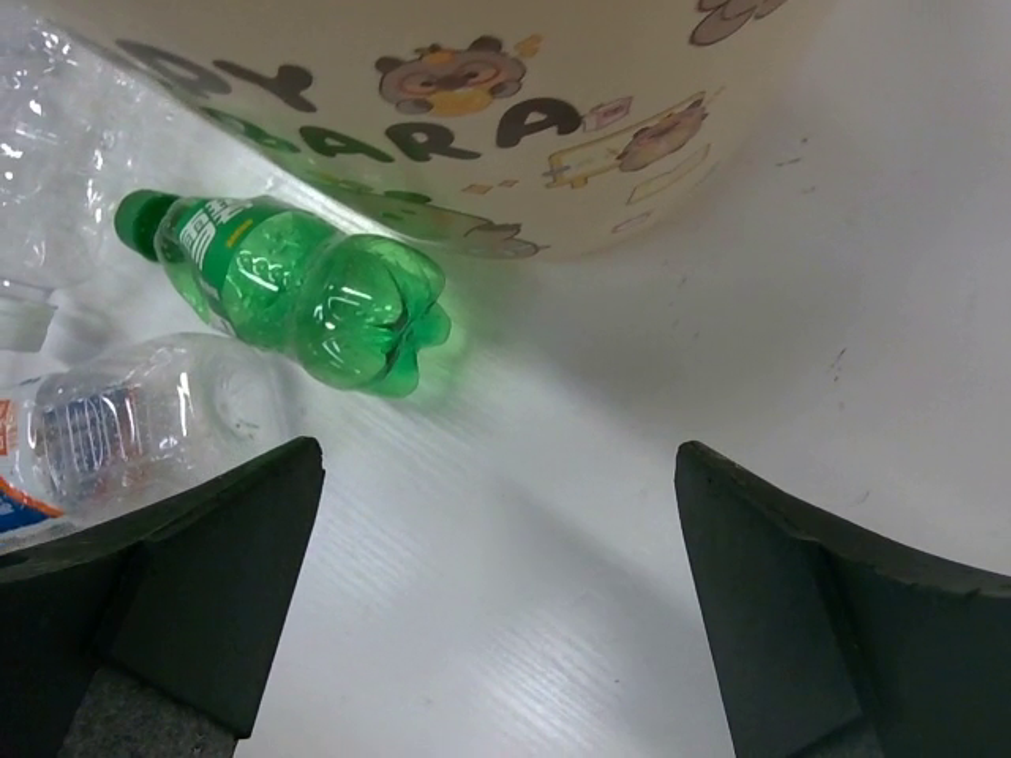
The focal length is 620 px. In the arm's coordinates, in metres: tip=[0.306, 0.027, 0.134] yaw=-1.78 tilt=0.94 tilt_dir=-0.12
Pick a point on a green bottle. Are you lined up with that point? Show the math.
Green bottle: at (327, 299)
Spot straight below the gripper: (543, 436)
Error right in the image ~ -0.072 m
Error up in the image ~ 0.051 m
Image right, in the arm's axes = (cos(yaw), sin(yaw)) = (cos(-1.78), sin(-1.78)) = (-0.208, -0.978)
Image up, in the arm's axes = (-sin(yaw), cos(yaw)) = (0.978, -0.208)
Move = error right * image right + error up * image up = -0.072 * (-0.208, -0.978) + 0.051 * (0.978, -0.208) = (0.065, 0.060) m
Goal = tip + move = (0.306, 0.027) + (0.065, 0.060) = (0.371, 0.087) m
Length of the move = sqrt(0.065**2 + 0.060**2) = 0.088 m
Lined up (within 0.02 m)? 0.088 >= 0.02, so no
